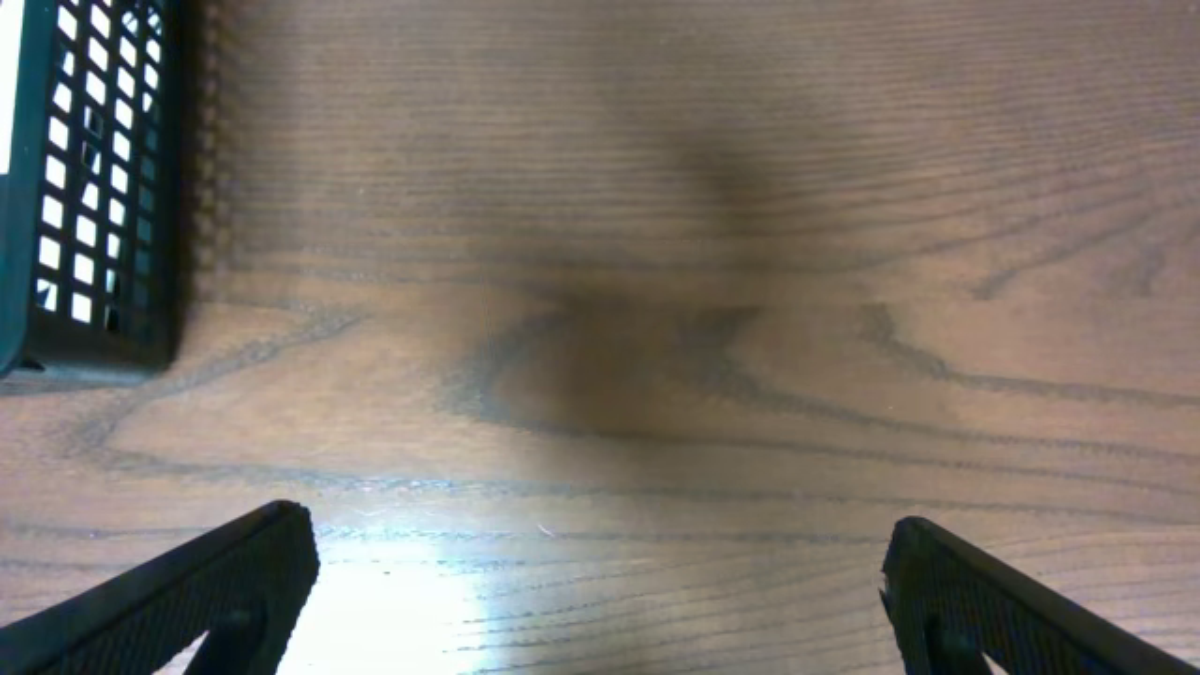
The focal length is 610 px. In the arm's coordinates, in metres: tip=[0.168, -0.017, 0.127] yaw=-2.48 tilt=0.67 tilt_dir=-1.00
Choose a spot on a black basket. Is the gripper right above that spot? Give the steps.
Black basket: pixel (89, 186)
Spot straight below the gripper: (568, 511)
Gap right in the image ≈ -0.150 m
Gap up in the image ≈ 0.098 m
Image right, in the arm's axes = (cos(yaw), sin(yaw)) = (cos(-2.48), sin(-2.48)) = (-0.789, -0.614)
Image up, in the arm's axes = (-sin(yaw), cos(yaw)) = (0.614, -0.789)
Move = gap right × image right + gap up × image up = -0.150 × (-0.789, -0.614) + 0.098 × (0.614, -0.789) = (0.179, 0.015) m
Target = tip + move = (0.168, -0.017) + (0.179, 0.015) = (0.347, -0.002) m
Distance to move = √(0.179² + 0.015²) = 0.180 m
Lined up (within 0.02 m)? 0.180 ≥ 0.02, so no
